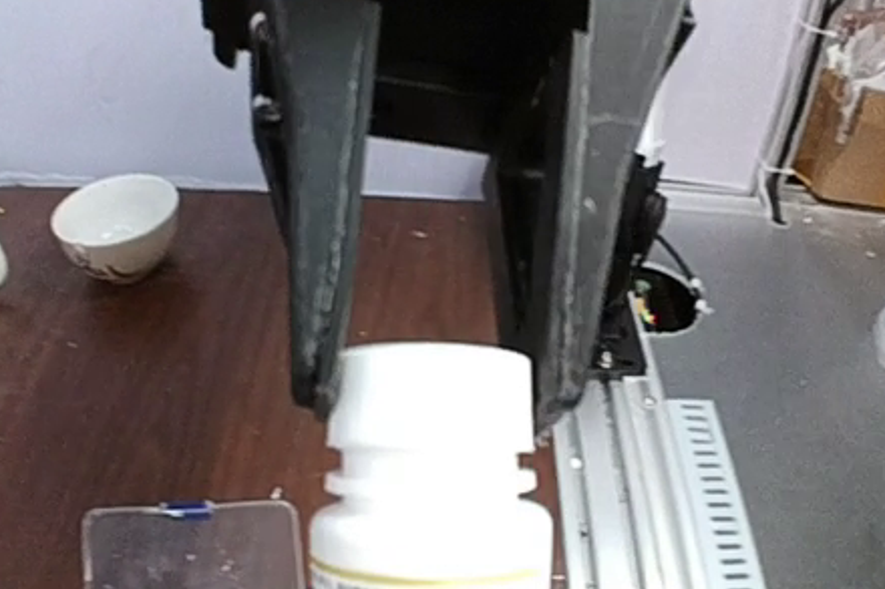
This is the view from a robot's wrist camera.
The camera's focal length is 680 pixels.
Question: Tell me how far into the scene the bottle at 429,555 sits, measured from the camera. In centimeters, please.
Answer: Approx. 7.3 centimeters

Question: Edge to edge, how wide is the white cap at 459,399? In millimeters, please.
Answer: Approx. 13 millimeters

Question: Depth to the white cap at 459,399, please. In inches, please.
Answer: Approx. 3.1 inches

